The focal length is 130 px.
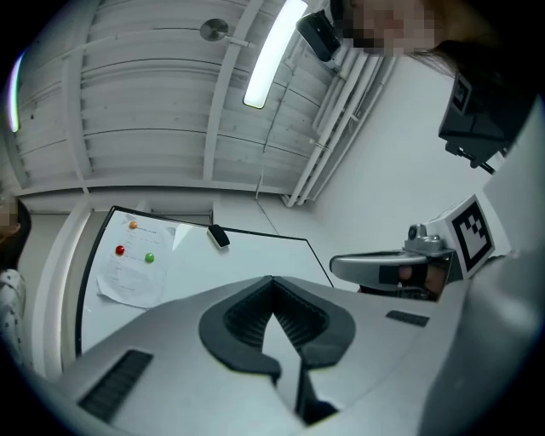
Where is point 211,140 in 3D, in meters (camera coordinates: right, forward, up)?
(-0.589, 1.096, 0.755)

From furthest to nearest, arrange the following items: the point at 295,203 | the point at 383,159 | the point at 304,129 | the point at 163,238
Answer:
the point at 295,203 > the point at 304,129 > the point at 383,159 > the point at 163,238

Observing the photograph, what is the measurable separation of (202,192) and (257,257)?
4.378 ft

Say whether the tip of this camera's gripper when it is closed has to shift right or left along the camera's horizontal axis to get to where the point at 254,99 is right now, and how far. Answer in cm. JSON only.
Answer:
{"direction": "left", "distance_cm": 15.2}

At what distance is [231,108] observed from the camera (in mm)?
1086

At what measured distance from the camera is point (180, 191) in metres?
1.38

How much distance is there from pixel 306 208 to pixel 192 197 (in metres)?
1.74

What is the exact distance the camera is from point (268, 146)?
1.56 meters

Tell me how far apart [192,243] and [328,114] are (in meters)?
1.79

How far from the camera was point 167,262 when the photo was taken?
1.126 ft

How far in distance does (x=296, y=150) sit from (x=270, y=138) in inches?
17.84

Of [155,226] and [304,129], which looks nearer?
[155,226]

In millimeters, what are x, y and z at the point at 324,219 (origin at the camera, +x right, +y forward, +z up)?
(822, 1916, -47)

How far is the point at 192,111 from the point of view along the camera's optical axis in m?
0.97

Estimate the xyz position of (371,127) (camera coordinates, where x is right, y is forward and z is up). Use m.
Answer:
(1.277, 1.187, 1.133)

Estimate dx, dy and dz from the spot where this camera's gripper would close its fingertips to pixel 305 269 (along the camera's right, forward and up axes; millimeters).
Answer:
(206, 651, -283)

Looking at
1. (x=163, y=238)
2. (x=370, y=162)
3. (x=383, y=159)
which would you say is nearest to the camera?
(x=163, y=238)

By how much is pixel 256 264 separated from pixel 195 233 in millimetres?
304

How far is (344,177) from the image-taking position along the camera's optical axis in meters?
1.61

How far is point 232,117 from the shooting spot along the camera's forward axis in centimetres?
115.6

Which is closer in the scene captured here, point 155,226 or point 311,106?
point 155,226

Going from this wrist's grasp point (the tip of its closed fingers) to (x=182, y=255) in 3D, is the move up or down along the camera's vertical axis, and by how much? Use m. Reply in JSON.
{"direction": "down", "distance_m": 0.088}

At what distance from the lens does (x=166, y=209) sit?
1.32 metres

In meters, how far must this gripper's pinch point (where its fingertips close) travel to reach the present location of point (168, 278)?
0.41

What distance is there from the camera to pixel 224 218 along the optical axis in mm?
1358

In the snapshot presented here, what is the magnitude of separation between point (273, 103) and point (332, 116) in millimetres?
668

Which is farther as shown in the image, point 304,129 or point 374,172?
point 304,129
